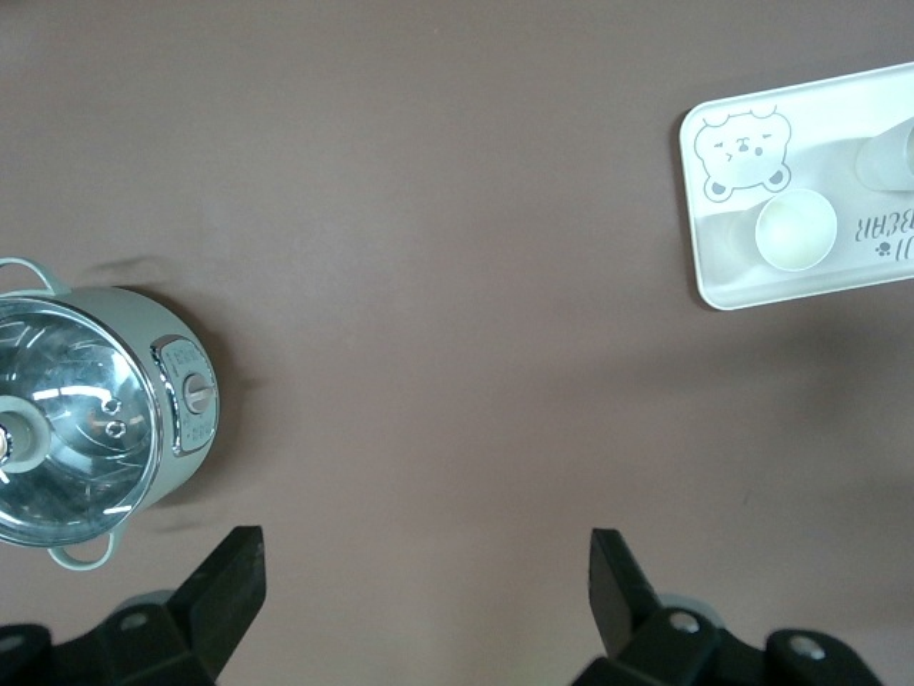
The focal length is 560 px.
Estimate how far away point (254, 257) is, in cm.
62.1
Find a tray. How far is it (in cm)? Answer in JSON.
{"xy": [800, 290], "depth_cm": 60.6}
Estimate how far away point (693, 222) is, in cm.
59.9
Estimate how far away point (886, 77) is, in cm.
57.6
